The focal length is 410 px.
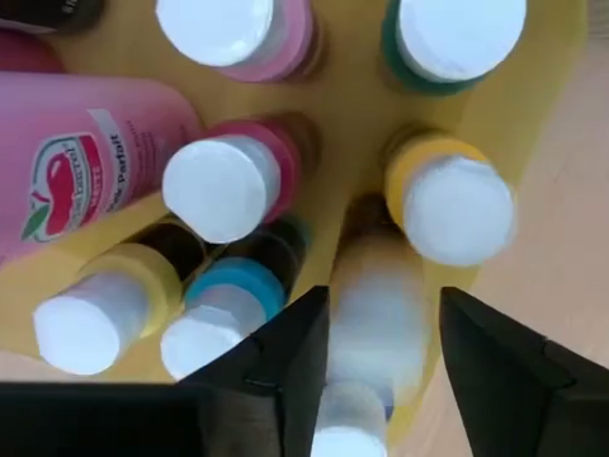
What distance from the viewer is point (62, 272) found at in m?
0.241

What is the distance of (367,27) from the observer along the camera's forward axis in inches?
7.03

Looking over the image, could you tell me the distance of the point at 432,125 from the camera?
186mm

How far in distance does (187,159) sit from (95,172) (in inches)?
1.50

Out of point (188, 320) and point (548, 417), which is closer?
point (548, 417)

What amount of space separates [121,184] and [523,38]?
172mm

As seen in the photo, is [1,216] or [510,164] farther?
[510,164]

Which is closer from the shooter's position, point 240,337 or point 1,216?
point 1,216

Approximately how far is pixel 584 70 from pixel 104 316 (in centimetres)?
21.0

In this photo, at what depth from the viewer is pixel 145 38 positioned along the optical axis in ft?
0.635

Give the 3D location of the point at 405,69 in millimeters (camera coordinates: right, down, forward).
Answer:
(26, -40, 102)

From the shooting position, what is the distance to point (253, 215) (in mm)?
107

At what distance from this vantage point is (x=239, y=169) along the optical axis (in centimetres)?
10.3

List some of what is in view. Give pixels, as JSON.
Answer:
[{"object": "white cap", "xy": [367, 323]}]

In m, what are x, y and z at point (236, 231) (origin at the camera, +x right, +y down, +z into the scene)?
(-0.017, 0.001, 0.108)

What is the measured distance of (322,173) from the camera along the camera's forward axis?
201mm

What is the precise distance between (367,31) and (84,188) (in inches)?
5.13

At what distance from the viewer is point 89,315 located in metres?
0.124
